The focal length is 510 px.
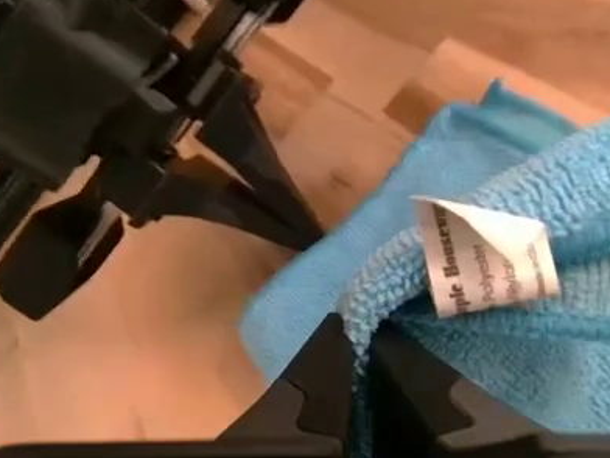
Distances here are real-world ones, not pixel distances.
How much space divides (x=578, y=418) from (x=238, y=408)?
0.447 feet

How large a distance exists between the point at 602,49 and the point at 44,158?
0.644 feet

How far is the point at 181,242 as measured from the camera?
0.285 metres

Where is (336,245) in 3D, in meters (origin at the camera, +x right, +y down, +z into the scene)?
(0.012, 0.007, 0.198)

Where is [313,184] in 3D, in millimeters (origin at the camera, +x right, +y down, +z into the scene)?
(4, -21, 245)

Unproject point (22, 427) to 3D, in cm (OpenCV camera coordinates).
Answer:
(-17.2, 12.1, 30.1)

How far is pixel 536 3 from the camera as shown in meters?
0.215

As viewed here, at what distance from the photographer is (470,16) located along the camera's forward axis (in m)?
0.232

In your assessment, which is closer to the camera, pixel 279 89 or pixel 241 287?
pixel 241 287

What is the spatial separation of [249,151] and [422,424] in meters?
0.150

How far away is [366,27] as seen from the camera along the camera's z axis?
26.8 centimetres

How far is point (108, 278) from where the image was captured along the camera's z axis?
31.1 centimetres

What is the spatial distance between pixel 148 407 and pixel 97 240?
10.3 centimetres

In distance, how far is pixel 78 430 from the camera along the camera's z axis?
27.2cm

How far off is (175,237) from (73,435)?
122 mm

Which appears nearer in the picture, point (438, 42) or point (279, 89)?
point (438, 42)

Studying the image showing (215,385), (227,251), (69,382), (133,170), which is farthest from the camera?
(69,382)

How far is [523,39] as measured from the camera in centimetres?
21.2

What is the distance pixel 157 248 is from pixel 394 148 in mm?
150

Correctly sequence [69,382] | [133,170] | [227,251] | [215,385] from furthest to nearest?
[69,382] → [227,251] → [215,385] → [133,170]

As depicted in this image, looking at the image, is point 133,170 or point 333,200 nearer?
point 133,170

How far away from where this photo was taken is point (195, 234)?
28.1 cm

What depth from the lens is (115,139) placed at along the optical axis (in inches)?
6.92
